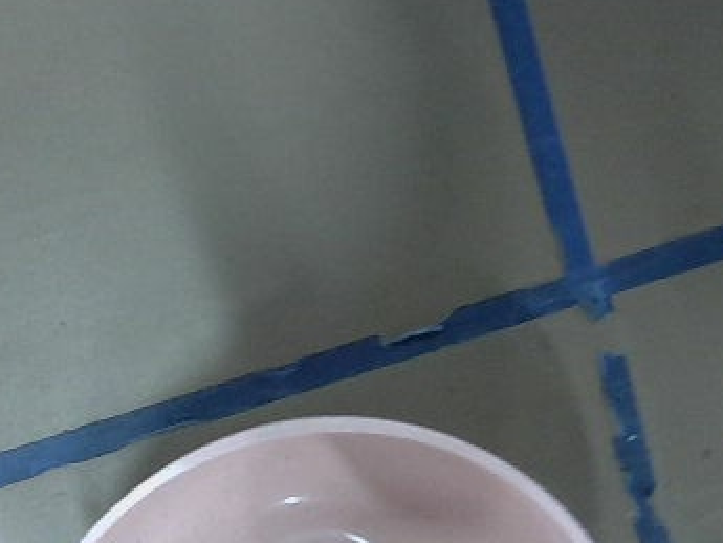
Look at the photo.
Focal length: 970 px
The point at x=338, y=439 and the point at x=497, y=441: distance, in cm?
Approx. 7.5cm.
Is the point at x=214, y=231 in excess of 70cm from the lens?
No.
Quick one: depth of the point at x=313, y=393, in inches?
Approx. 11.8in.
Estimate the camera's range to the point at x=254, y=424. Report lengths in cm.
Approx. 29.9cm.
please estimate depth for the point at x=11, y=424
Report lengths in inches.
Approx. 11.5in.
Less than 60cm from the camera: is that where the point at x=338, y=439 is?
Yes.
